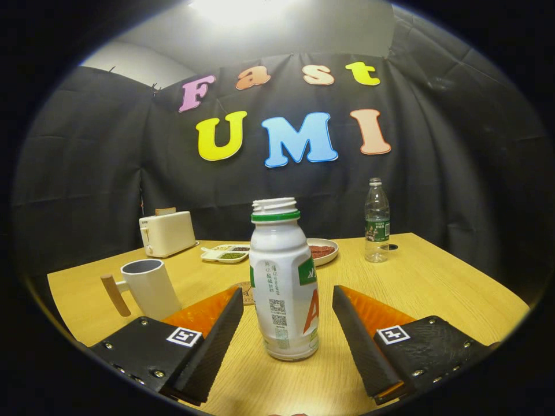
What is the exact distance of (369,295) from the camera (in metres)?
0.247

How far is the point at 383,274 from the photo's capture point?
12.54 inches

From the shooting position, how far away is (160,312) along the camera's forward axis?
0.194 meters

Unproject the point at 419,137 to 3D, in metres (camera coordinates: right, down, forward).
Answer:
(0.694, -0.414, 0.683)

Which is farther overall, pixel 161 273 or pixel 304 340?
pixel 161 273

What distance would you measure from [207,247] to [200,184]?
40.0 centimetres

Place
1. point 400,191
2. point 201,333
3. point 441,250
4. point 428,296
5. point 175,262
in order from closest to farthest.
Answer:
1. point 201,333
2. point 428,296
3. point 441,250
4. point 175,262
5. point 400,191

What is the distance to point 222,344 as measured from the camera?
0.076 meters

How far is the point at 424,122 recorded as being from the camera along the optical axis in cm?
66.2

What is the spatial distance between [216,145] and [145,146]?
1.873 feet

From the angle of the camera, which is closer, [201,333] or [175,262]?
[201,333]

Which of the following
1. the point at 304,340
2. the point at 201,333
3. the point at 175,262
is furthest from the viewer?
the point at 175,262

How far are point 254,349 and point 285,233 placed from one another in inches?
6.53

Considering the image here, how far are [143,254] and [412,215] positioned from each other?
121.1cm

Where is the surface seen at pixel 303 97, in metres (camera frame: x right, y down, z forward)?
(0.123, -0.643, 0.802)

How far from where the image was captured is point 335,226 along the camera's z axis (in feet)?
2.663

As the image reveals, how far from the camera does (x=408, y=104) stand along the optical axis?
68.1cm

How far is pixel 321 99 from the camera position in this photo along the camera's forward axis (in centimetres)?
79.0

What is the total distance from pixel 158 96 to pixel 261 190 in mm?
1218

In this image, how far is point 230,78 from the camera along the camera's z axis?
2.840ft

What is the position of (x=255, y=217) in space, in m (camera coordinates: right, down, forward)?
(-0.016, 0.008, 0.141)

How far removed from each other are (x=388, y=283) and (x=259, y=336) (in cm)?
24.3

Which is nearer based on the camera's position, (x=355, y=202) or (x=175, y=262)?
(x=175, y=262)
